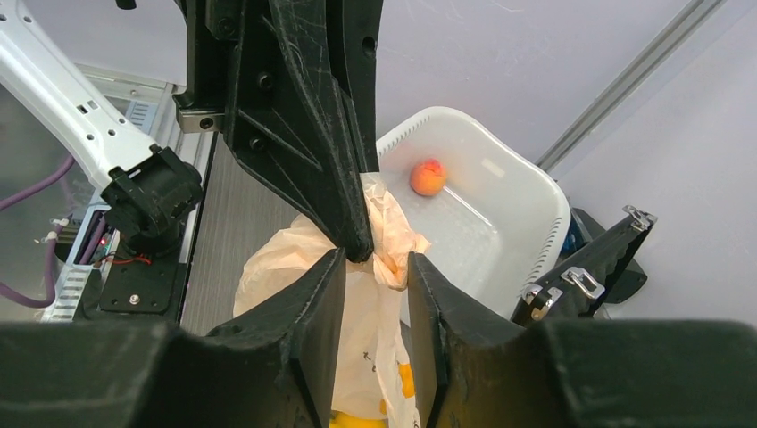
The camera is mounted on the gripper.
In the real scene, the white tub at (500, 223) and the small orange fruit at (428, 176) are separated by 6 inches, point to point.
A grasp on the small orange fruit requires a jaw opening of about 3 inches.
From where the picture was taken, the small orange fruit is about 27 inches away.
